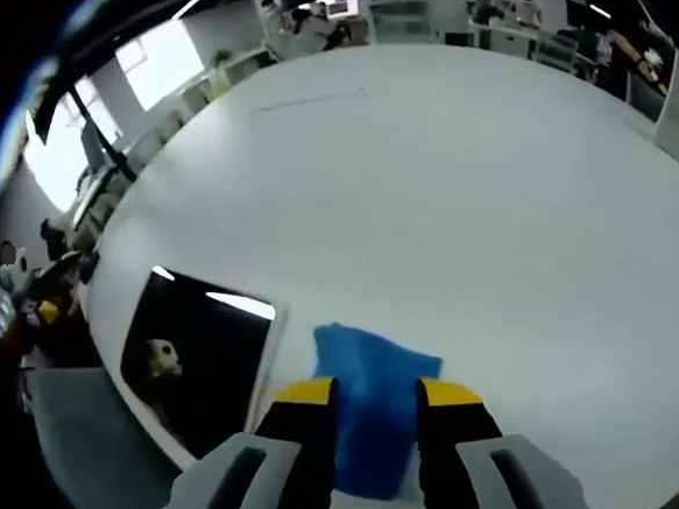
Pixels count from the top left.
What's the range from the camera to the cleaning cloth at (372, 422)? 11.0 centimeters
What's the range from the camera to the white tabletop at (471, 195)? 20.0 centimeters
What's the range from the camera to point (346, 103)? 37.1 centimeters
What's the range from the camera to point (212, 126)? 53.2 centimeters
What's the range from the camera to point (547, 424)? 8.6 centimeters
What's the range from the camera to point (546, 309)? 12.9 centimeters
